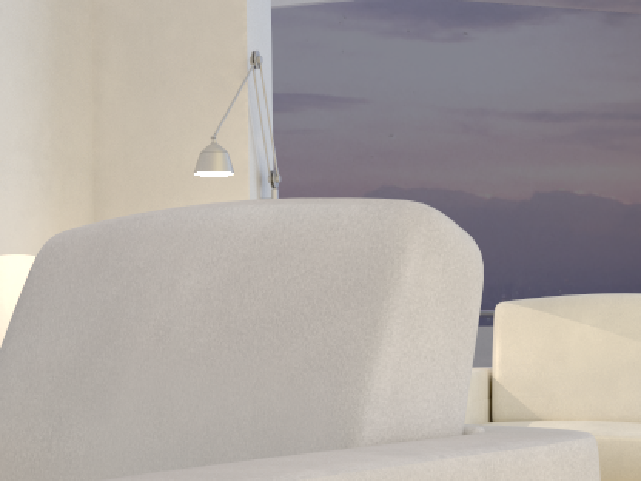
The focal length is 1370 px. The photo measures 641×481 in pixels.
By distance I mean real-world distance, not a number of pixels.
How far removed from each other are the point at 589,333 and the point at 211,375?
13.0ft

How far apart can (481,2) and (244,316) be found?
1254 centimetres

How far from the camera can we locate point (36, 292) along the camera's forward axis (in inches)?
72.0

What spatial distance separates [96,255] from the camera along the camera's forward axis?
1.79 metres

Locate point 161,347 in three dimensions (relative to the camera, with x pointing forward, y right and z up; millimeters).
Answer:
(1629, -191, -129)

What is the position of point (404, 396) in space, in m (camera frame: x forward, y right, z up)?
(1.48, 0.09, -0.17)

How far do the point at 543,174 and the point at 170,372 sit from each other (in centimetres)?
1256

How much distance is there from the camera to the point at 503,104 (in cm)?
1378

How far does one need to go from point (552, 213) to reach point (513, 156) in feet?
2.28

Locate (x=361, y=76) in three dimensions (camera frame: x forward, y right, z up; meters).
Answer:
(13.15, 0.38, 1.56)

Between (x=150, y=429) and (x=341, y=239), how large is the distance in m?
0.31

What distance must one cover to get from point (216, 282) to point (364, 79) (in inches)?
459

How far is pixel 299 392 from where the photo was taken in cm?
149

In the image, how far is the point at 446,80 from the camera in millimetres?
13531

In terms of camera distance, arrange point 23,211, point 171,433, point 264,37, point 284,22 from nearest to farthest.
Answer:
point 171,433, point 23,211, point 264,37, point 284,22

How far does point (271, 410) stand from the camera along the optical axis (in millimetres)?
1503

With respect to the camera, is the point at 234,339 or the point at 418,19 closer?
the point at 234,339

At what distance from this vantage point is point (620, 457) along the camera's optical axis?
467 cm

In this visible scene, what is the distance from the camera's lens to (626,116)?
14.4 meters

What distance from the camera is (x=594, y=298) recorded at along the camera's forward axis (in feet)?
17.8

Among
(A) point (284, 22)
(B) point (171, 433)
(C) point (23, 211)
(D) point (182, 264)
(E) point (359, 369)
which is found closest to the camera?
(E) point (359, 369)

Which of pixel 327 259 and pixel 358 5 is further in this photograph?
pixel 358 5

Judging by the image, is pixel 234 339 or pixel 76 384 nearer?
pixel 234 339
